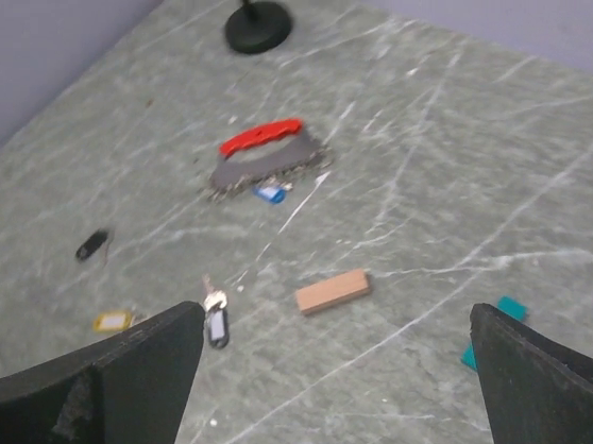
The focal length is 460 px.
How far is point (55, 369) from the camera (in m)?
0.09
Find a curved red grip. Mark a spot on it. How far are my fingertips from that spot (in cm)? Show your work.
Where the fingertips would meet: pixel (334, 310), depth ≈ 14.9 cm
Curved red grip: pixel (276, 130), depth ≈ 60.3 cm
Ahead = object depth - fingertip depth = 60.3 - 14.9 = 45.4 cm
Right of the fingertips ≈ -9.4 cm
Down from the fingertips ≈ -17.9 cm
Straight-line distance = sqrt(ahead^2 + right^2 + down^2) = sqrt(45.4^2 + (-9.4)^2 + (-17.9)^2) = 49.7 cm
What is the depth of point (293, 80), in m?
0.65
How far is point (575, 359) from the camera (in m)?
0.10
